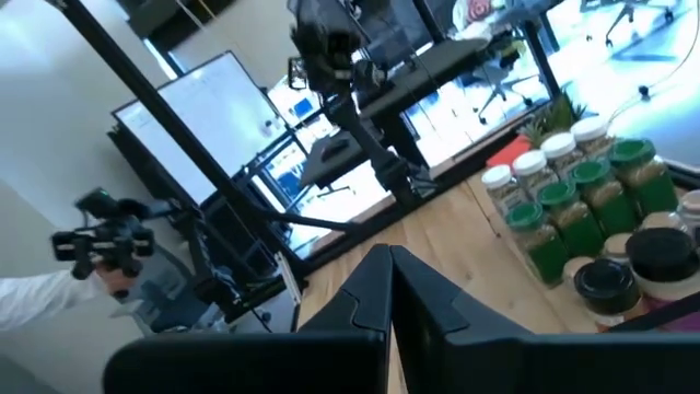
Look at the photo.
Would the spice jar near x=538, y=240 go between two walls 3.1 cm apart? Write 1 for yes and 0 for no.
0
The spice jar near x=538, y=240: how long? Use a full sentence.
Measured end to end, the spice jar near x=538, y=240 is approximately 10.7 cm.
What's the camera's distance to the green-topped jar near x=602, y=189? Use a full sentence.
The estimated depth of the green-topped jar near x=602, y=189 from the camera is 40.4 cm.
